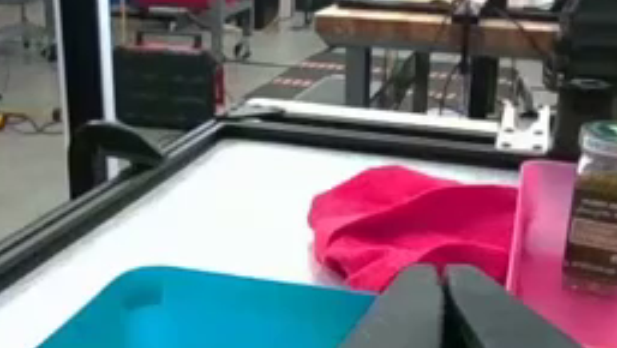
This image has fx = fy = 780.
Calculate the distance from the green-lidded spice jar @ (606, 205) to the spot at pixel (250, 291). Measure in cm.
approx. 23.4 cm
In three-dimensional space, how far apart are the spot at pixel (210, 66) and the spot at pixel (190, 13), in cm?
approx. 86.2 cm
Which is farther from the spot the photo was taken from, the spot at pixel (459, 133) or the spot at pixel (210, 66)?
the spot at pixel (210, 66)
